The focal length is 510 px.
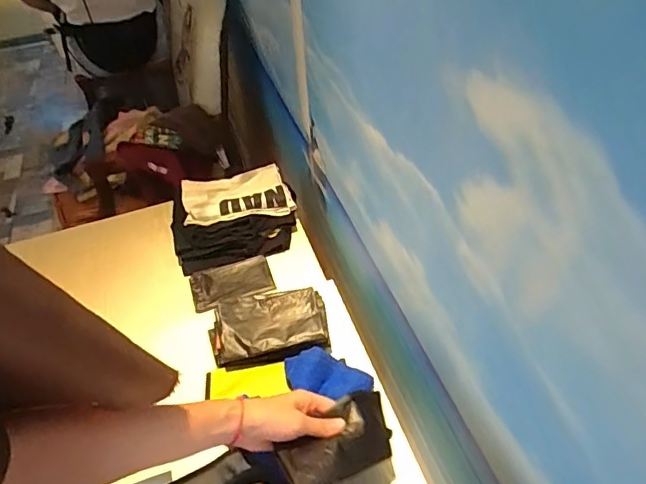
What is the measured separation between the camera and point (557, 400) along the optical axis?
0.39m

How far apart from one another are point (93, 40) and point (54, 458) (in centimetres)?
108.0

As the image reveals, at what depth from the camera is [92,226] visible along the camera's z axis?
3.312 ft

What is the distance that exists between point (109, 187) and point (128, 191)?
0.147 feet

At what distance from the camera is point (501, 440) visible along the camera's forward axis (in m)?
0.50

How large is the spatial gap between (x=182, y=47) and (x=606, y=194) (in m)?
1.17

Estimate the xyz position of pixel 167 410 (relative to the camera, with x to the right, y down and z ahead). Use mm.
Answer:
(-150, 162, 489)

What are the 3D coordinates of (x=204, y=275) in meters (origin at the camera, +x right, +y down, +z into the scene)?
(-0.213, 0.060, 0.913)

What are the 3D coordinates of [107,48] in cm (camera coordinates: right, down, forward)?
(-52.3, -46.9, 123.3)

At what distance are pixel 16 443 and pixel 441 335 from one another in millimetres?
423

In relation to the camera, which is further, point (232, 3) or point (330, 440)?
point (232, 3)

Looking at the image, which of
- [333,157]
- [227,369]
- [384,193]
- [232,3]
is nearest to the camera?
[384,193]

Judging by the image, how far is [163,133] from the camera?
3.755 ft

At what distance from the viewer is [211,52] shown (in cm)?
121.7

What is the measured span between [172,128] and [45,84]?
3.569 ft

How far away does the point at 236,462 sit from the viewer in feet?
2.06

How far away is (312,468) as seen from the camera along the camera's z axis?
524mm

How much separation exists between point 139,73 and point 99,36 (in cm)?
14.5

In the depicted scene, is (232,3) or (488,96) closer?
(488,96)

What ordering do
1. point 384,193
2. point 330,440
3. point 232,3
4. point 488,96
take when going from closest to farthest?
point 488,96, point 330,440, point 384,193, point 232,3

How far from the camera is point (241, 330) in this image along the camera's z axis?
2.361ft

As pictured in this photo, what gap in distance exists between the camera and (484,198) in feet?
1.31
